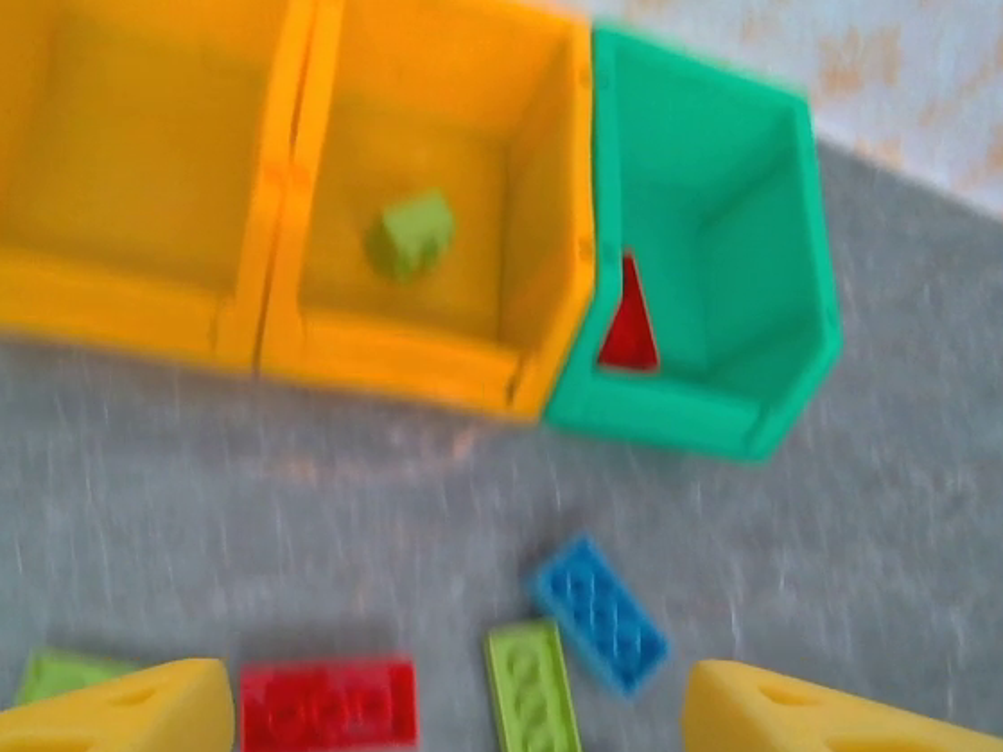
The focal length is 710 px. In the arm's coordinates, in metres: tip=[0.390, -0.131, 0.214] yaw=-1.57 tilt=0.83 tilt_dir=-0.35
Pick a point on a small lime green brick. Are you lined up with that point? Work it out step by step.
Small lime green brick: pixel (409, 237)
Going straight down, the gripper lands at: (288, 672)
Gap right in the picture ≈ 0.039 m
Gap up in the picture ≈ 0.180 m
Picture right, in the arm's axes = (cos(yaw), sin(yaw)) = (cos(-1.57), sin(-1.57)) = (0.001, -1.000)
Picture up, in the arm's axes = (-sin(yaw), cos(yaw)) = (1.000, 0.001)
Move = gap right × picture right + gap up × picture up = 0.039 × (0.001, -1.000) + 0.180 × (1.000, 0.001) = (0.180, -0.039) m
Goal = tip + move = (0.390, -0.131) + (0.180, -0.039) = (0.570, -0.170) m
Length of the move = √(0.180² + (-0.039)²) = 0.184 m
Lined up (within 0.02 m)? 0.184 ≥ 0.02, so no
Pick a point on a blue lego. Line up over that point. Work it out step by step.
Blue lego: pixel (576, 587)
Going straight down, the gripper lands at: (288, 672)
Gap right in the picture ≈ 0.121 m
Gap up in the picture ≈ 0.034 m
Picture right, in the arm's axes = (cos(yaw), sin(yaw)) = (cos(-1.57), sin(-1.57)) = (0.001, -1.000)
Picture up, in the arm's axes = (-sin(yaw), cos(yaw)) = (1.000, 0.001)
Move = gap right × picture right + gap up × picture up = 0.121 × (0.001, -1.000) + 0.034 × (1.000, 0.001) = (0.034, -0.121) m
Goal = tip + move = (0.390, -0.131) + (0.034, -0.121) = (0.424, -0.252) m
Length of the move = √(0.034² + (-0.121)²) = 0.126 m
Lined up before the move (within 0.02 m)? 0.126 ≥ 0.02, so no
